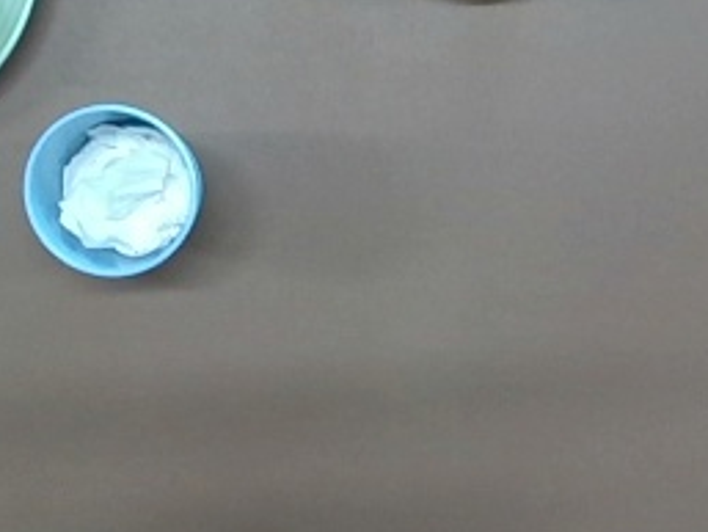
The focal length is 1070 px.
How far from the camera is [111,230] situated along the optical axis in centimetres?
54.1

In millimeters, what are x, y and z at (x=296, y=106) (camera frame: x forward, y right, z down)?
(599, -32, -88)

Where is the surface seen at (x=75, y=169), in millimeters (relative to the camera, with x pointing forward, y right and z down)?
(541, -138, -48)

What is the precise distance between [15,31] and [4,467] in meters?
0.242

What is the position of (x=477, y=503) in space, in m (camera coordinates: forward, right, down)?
(0.625, 0.074, 0.140)

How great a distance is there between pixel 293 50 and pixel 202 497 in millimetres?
259

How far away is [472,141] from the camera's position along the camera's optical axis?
23.77 inches

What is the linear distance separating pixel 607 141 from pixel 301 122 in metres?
0.173

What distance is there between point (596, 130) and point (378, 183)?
5.01 inches

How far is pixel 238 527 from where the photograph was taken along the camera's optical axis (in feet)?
2.038

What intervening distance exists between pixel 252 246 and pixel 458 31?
16.6 centimetres

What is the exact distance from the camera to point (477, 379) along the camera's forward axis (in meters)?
0.617

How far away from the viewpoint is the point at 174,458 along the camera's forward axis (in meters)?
0.616

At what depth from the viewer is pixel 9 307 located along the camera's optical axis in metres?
0.604

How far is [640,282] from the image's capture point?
615mm

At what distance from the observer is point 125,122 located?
539mm

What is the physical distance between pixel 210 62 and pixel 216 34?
15 millimetres

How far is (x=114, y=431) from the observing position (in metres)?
0.613
